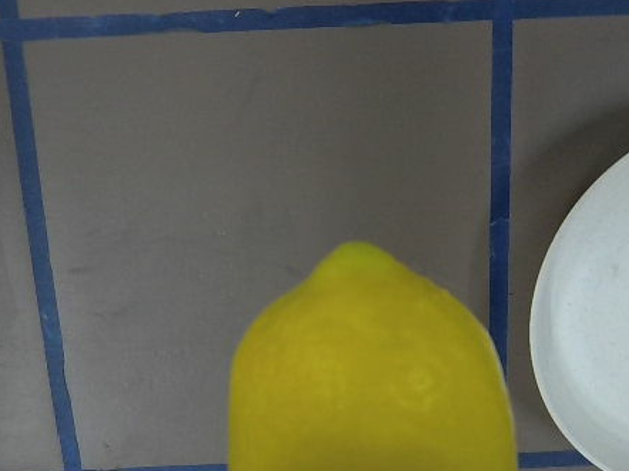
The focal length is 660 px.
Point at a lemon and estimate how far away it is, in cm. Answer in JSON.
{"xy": [373, 457], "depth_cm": 12.6}
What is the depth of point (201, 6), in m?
0.313
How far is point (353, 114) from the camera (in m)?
0.325
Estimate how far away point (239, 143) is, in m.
0.328
